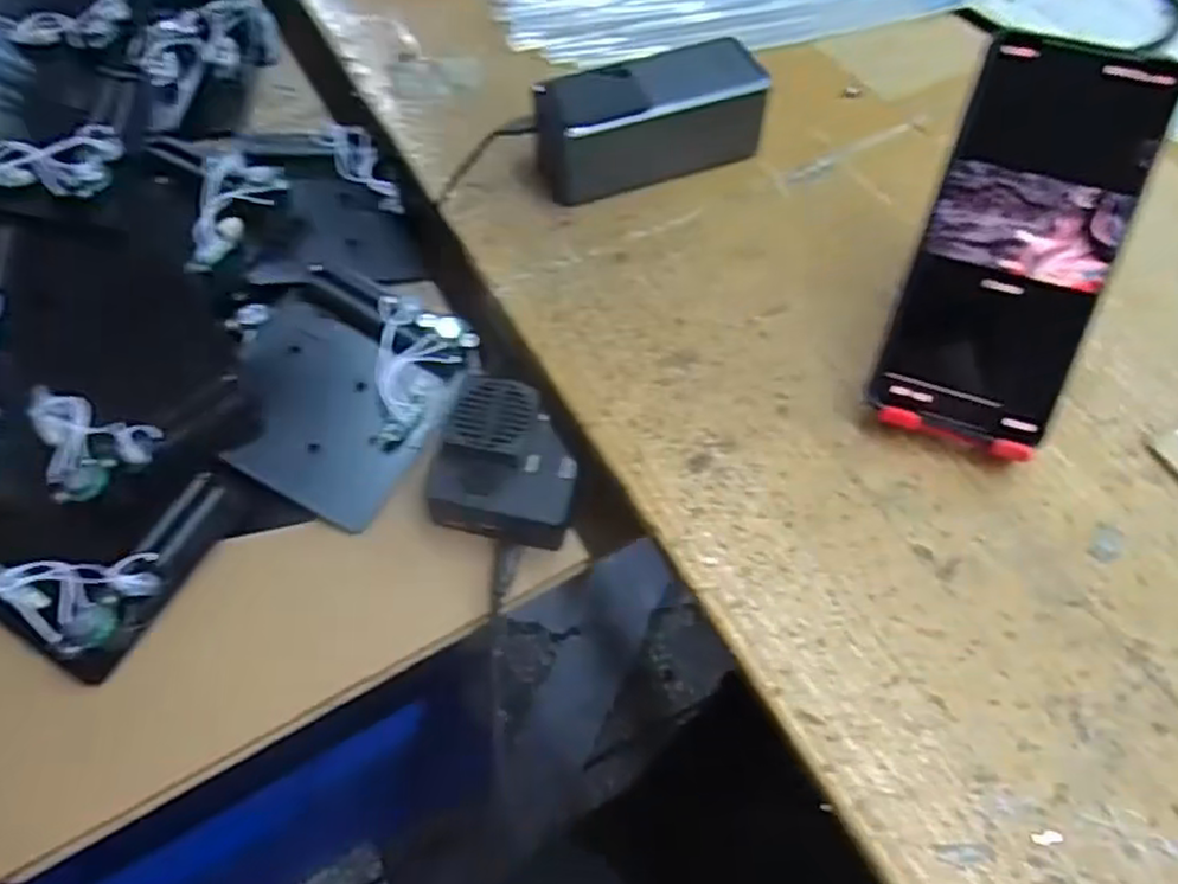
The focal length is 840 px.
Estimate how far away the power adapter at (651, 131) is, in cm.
48.1
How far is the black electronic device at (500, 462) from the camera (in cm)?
42.2
